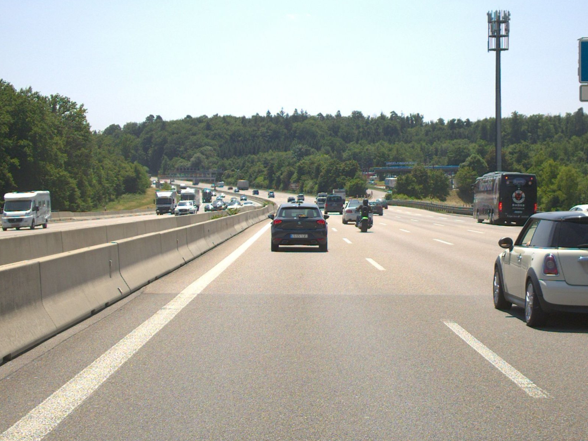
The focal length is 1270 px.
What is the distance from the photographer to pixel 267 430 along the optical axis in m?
8.65

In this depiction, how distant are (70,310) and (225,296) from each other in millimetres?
5703

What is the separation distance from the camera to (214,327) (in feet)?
50.5

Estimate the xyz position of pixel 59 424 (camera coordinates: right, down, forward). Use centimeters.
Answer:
(-162, 140, 881)

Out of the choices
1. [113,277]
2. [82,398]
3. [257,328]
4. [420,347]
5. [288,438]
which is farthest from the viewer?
[113,277]

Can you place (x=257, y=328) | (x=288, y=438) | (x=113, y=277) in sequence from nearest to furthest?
(x=288, y=438) < (x=257, y=328) < (x=113, y=277)

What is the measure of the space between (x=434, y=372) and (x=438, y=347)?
1.86 m

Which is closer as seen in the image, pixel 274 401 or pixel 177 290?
pixel 274 401

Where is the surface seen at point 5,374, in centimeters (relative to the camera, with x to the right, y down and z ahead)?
(-253, 134, 1123)

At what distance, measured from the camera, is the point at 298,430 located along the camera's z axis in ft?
28.3

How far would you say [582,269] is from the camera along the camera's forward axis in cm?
1368

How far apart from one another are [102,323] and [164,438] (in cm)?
782

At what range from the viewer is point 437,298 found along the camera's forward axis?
20260 mm

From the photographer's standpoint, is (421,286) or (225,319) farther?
(421,286)

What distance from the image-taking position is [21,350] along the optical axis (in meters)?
12.0

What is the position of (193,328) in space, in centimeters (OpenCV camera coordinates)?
(-121, 129, 1533)

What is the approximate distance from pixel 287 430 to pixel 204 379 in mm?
2493

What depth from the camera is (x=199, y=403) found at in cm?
959

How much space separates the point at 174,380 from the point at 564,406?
3.37 metres

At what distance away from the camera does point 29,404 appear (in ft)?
31.8

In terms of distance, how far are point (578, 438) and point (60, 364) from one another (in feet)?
17.9

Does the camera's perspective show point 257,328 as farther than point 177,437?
Yes

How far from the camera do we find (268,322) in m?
16.1
